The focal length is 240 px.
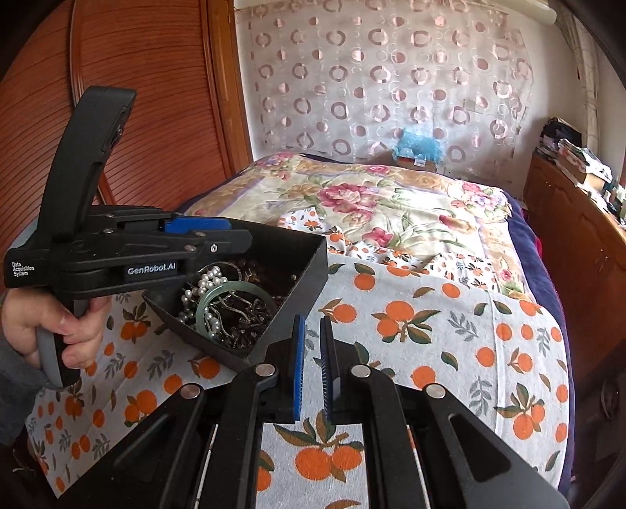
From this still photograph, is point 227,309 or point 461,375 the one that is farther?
point 227,309

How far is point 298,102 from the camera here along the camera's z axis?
66.35 inches

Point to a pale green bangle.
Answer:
(231, 289)

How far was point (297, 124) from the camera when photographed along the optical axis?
6.009 feet

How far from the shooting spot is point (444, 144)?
4.844 feet

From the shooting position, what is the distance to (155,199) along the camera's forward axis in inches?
33.54

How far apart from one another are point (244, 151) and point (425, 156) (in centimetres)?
159.4

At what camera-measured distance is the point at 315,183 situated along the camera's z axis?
1.118 meters

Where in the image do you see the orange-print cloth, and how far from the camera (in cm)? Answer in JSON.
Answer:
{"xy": [430, 333], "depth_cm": 19.2}

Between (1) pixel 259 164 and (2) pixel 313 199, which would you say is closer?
(2) pixel 313 199

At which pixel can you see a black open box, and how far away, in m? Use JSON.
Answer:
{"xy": [313, 266], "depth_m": 0.196}

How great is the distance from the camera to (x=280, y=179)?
1.148 meters

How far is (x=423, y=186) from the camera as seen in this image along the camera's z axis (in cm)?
101.6

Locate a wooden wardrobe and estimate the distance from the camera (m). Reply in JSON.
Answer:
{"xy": [137, 118], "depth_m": 0.623}

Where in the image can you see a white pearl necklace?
[205, 284]

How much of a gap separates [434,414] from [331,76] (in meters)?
2.039

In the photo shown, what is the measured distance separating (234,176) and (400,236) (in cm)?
92.8

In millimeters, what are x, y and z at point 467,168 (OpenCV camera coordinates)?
(1201, -731, 1468)

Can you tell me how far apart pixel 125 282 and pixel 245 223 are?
0.164 metres

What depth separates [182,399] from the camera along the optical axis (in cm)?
6.0

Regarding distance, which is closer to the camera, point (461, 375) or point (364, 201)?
point (461, 375)

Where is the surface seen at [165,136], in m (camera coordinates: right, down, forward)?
(-0.630, -0.548, 0.793)
